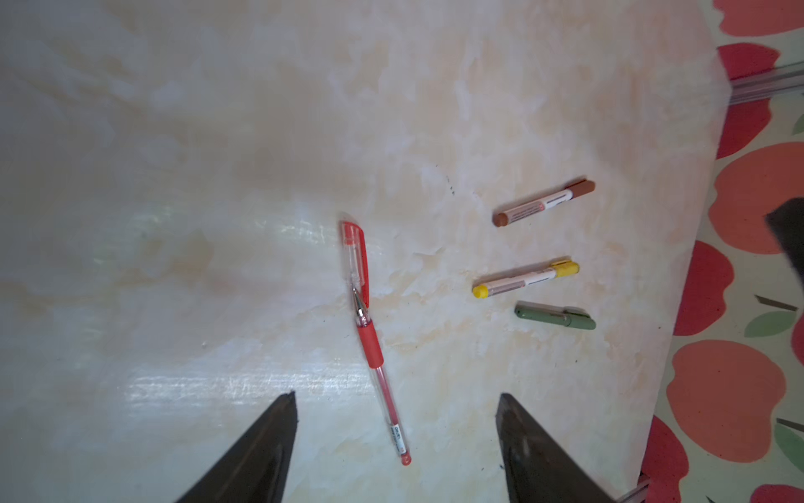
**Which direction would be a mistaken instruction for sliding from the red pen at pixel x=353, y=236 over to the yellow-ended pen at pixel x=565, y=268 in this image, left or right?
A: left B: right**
A

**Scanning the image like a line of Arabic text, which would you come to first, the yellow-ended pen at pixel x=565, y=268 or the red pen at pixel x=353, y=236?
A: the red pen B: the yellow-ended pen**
B

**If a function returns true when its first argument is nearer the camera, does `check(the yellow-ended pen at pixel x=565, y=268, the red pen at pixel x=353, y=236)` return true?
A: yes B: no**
B

